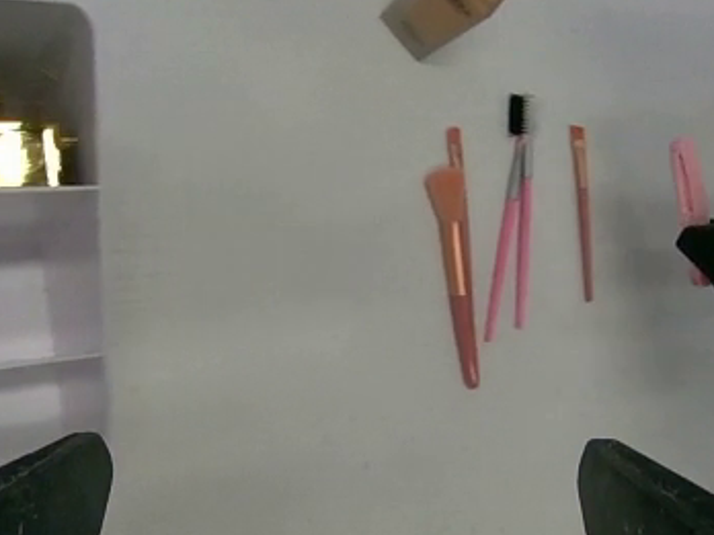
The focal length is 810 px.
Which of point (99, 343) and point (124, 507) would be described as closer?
point (99, 343)

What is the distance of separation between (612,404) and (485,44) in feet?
0.726

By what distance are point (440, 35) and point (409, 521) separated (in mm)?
245

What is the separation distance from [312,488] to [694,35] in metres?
0.386

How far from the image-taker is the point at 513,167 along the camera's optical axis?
1.491ft

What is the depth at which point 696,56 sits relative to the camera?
1.756 ft

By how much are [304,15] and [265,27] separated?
2.2cm

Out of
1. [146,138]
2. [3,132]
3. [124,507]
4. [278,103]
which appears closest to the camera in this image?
[3,132]

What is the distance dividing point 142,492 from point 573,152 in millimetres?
306

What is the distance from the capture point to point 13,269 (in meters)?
0.329

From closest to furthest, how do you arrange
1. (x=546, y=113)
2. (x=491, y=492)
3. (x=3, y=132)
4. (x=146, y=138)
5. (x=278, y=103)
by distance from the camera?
1. (x=3, y=132)
2. (x=146, y=138)
3. (x=278, y=103)
4. (x=491, y=492)
5. (x=546, y=113)

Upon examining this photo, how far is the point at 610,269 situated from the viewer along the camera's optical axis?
482 mm

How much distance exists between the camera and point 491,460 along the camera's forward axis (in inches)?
16.90

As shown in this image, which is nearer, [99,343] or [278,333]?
[99,343]

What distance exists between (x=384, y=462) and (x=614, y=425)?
158mm

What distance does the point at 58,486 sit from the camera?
4.92 inches

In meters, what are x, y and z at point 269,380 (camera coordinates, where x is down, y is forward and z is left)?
(0.054, 0.378, 0.041)

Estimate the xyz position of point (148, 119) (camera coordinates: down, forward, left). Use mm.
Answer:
(-65, 366, 92)

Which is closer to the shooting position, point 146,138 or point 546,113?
point 146,138

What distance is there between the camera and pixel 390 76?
42.6cm

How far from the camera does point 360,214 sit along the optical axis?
1.342 ft

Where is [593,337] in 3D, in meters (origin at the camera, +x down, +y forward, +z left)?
(0.042, 0.471, -0.140)

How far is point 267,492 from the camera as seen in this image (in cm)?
37.0
